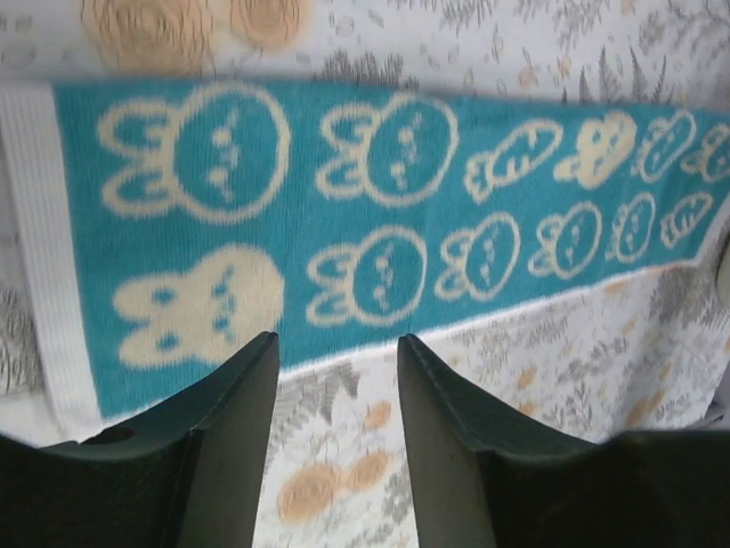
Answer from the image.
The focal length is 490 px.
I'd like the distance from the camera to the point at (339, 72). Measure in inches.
Around 7.7 inches
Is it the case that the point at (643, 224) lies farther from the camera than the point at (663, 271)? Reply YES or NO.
NO
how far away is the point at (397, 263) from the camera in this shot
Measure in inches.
Around 9.6 inches
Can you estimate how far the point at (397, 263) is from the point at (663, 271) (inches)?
Around 12.5 inches
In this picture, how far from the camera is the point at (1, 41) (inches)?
Around 5.2 inches
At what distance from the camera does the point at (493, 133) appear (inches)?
Around 9.3 inches
